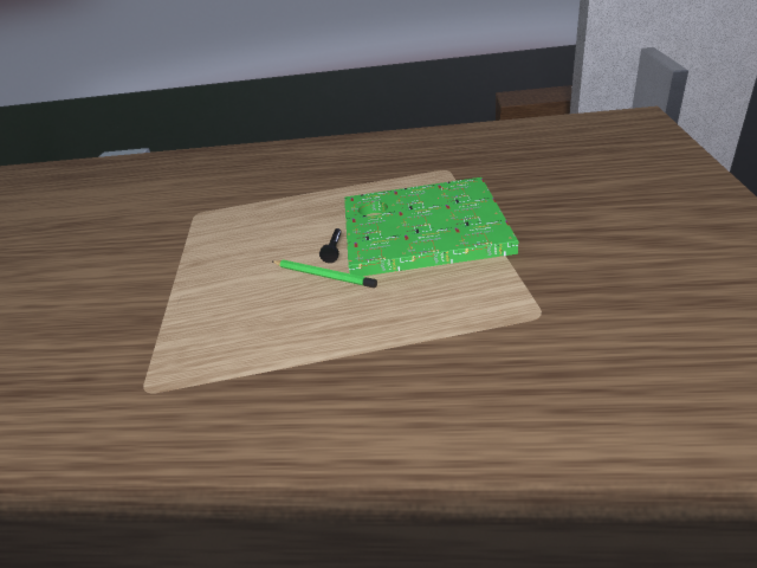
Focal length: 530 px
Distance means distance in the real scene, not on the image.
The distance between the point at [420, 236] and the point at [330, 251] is 11 cm.
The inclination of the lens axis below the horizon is 35°.
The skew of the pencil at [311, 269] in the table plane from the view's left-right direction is 28°.
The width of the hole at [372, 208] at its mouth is 4 cm.
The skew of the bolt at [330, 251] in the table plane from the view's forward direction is 13°.
